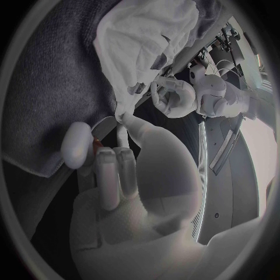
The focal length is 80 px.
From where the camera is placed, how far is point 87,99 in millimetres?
71

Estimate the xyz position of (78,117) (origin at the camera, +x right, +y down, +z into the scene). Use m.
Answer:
(-0.072, -0.021, 0.077)

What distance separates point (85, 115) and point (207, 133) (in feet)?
7.461

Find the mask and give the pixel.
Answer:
[146,41]

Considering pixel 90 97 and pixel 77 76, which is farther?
pixel 90 97

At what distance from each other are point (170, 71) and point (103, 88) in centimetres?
32.2

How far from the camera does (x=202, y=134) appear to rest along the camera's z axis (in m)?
1.608

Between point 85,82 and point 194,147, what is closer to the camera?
point 85,82

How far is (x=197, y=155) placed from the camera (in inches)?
59.33

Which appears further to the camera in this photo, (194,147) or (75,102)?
(194,147)

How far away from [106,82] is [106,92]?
16mm

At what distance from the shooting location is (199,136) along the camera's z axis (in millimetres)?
1684

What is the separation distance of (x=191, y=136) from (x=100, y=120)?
5.953ft

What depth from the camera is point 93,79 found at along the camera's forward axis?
2.29 inches

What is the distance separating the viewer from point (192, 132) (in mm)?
1530

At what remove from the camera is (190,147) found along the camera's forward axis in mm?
1397

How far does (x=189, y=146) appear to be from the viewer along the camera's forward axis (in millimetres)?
1380

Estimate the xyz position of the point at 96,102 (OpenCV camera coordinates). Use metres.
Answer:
(-0.054, -0.038, 0.088)
